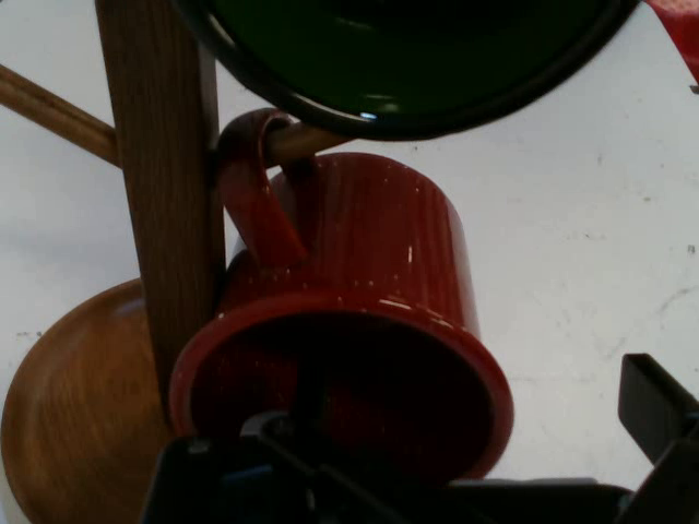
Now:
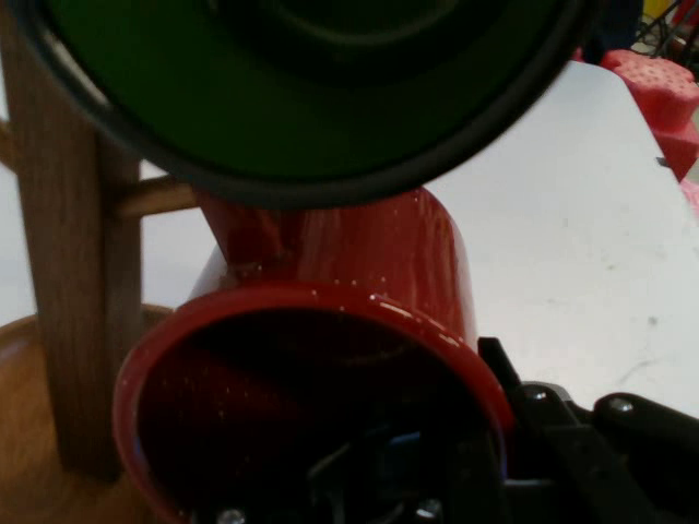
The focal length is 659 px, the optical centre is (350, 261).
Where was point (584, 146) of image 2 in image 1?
[616, 79]
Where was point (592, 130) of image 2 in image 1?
[623, 62]
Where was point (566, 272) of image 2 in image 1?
[601, 207]
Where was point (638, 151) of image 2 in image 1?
[671, 80]
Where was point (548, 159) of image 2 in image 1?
[579, 95]
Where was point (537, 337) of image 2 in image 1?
[574, 272]
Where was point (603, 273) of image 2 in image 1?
[639, 205]
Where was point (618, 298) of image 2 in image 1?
[655, 229]
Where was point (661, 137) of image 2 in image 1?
[696, 64]
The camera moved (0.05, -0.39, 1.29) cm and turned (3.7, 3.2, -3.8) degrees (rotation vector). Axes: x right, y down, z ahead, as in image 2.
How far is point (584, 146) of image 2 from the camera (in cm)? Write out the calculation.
In image 1: (616, 79)
Lens distortion: small
Corrected for the turn = (616, 79) rotated by (-3.7, -3.2, 3.8) degrees = (580, 143)
Parallax in x = 580 − 584 = -4 px, too small to triangulate
Estimated depth ≈ 55.6 cm
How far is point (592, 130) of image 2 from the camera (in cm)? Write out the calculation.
In image 1: (623, 62)
Lens distortion: small
Corrected for the turn = (623, 62) rotated by (-3.7, -3.2, 3.8) degrees = (587, 128)
Parallax in x = 587 − 592 = -5 px, too small to triangulate
Estimated depth ≈ 58.2 cm
